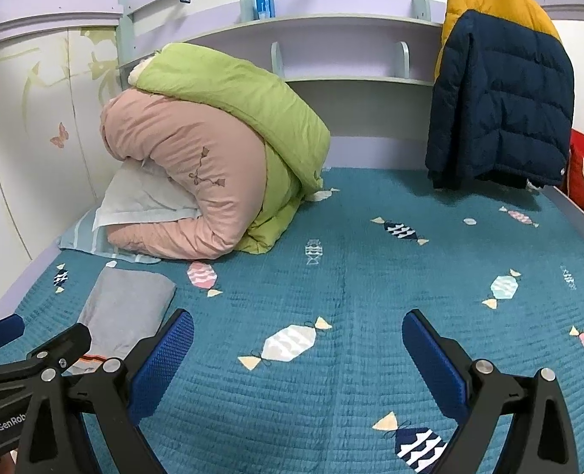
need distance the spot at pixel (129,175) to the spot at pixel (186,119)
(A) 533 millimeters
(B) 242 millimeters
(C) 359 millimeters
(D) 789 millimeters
B
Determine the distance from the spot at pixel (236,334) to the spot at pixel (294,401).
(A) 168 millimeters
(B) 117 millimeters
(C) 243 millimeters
A
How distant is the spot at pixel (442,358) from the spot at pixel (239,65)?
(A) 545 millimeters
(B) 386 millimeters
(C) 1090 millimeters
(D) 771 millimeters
D
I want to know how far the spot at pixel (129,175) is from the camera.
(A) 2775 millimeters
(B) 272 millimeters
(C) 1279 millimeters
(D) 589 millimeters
D
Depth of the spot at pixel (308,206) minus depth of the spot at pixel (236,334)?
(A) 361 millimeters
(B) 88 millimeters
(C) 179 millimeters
A
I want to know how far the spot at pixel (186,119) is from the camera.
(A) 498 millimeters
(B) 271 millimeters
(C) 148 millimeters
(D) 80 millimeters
A
